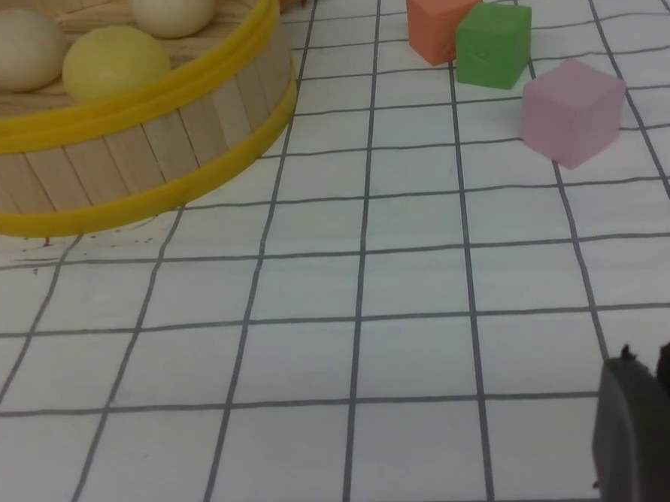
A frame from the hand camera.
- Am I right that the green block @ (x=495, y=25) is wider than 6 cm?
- no
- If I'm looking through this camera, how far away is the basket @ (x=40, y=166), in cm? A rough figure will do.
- approx. 31 cm
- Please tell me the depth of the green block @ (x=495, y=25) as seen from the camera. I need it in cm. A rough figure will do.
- approx. 38 cm
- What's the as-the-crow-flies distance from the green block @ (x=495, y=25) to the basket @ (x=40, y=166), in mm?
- approx. 246 mm
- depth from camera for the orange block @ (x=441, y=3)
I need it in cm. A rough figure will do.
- approx. 41 cm
